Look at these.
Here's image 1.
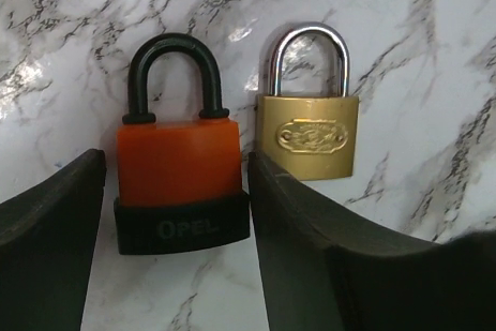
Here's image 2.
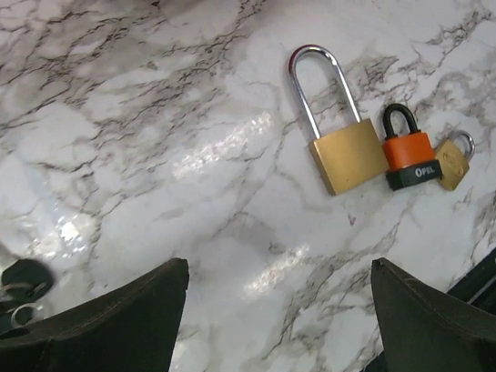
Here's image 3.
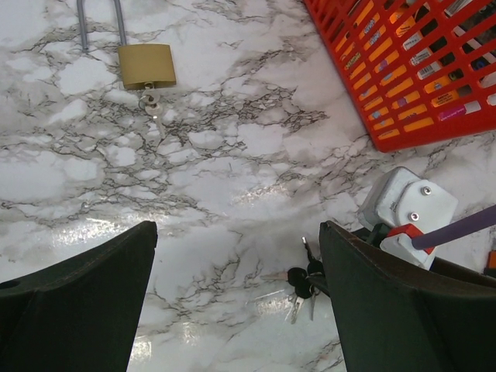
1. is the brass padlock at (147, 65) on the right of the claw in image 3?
no
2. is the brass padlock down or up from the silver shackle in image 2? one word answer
down
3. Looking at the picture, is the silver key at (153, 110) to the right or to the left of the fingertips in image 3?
left
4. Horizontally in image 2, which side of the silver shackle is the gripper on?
left
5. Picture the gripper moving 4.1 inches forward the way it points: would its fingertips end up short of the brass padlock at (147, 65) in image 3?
yes
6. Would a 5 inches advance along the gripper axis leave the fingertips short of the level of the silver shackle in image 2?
yes
